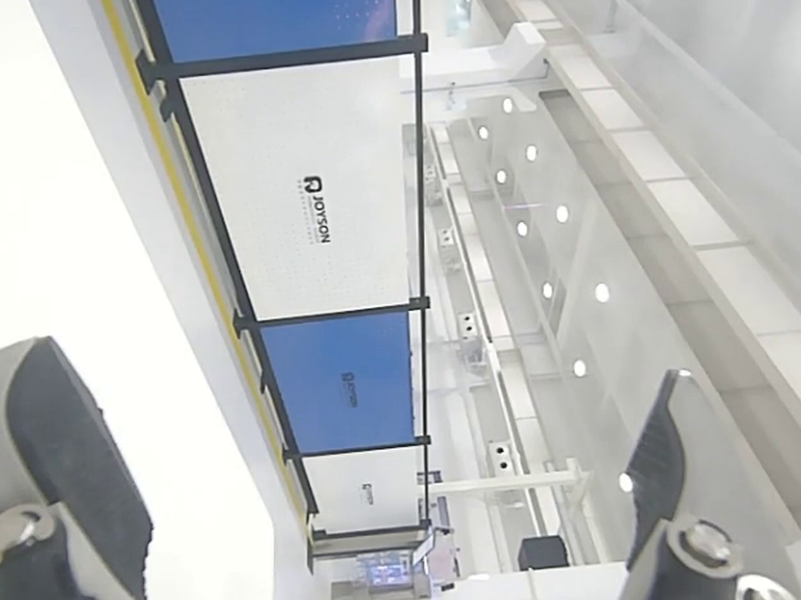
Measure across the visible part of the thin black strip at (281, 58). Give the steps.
Real size ≈ 85.9 cm
Edges: (146, 74), (428, 41)
Apparent size = √((428 − 146)² + (74 − 41)²) = 284 px
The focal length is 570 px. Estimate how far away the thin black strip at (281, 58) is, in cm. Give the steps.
Depth = focal length × real size / apparent size = 570 × 85.9 / 284 = 172.4 cm
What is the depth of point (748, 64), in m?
3.583
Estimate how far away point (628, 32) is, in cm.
465.6
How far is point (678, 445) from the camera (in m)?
0.097
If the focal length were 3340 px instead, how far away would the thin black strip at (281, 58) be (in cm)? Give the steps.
Depth = focal length × real size / apparent size = 3340 × 85.9 / 284 = 1010.2 cm
